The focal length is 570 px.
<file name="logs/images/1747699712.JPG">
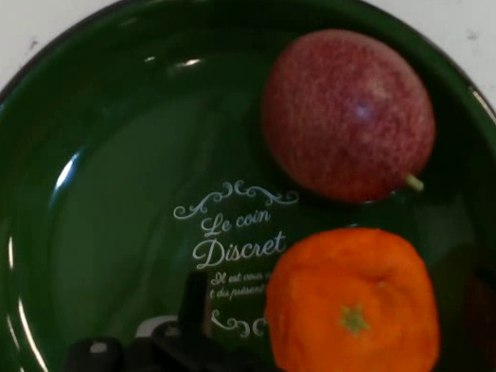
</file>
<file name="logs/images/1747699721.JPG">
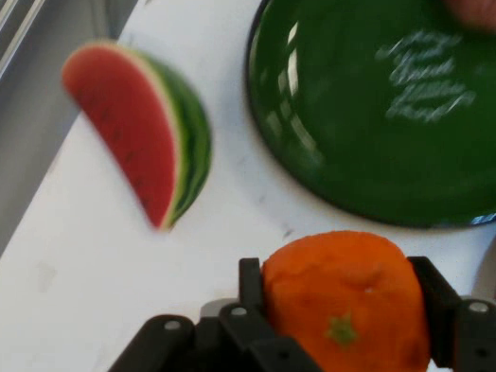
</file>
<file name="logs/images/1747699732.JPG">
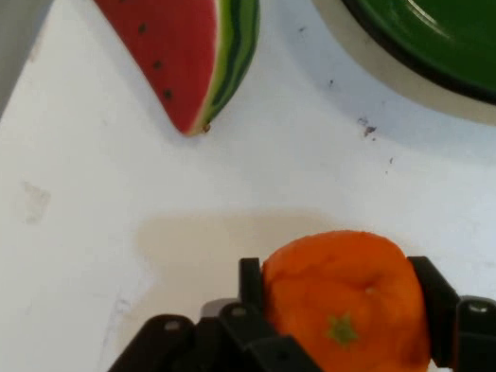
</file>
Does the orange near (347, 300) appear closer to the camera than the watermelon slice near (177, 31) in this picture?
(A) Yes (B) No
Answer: A
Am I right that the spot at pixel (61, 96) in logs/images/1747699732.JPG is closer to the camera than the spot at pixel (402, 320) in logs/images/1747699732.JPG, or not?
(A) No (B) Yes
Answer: A
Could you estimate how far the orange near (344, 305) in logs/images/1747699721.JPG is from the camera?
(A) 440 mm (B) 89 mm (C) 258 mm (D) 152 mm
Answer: D
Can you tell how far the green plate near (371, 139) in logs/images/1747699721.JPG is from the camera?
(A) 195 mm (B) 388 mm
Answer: B
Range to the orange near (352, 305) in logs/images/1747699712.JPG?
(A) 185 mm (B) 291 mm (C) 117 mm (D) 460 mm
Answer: A
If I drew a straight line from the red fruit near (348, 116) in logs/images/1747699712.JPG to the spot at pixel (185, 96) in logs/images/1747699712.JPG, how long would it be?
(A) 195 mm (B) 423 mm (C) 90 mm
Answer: C
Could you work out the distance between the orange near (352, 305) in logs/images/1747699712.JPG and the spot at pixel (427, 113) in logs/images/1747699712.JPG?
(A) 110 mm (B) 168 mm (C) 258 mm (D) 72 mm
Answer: D
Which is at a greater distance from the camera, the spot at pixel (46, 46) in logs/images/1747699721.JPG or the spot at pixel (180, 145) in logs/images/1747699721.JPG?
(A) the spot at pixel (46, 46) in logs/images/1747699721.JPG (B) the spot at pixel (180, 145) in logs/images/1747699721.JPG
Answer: A
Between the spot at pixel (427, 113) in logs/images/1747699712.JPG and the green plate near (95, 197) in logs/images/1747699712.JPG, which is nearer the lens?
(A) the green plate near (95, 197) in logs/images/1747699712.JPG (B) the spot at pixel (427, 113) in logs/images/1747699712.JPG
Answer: B
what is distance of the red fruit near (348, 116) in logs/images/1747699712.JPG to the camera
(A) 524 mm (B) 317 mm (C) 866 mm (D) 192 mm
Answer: D
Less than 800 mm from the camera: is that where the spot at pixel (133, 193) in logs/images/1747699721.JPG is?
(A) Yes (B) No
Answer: A
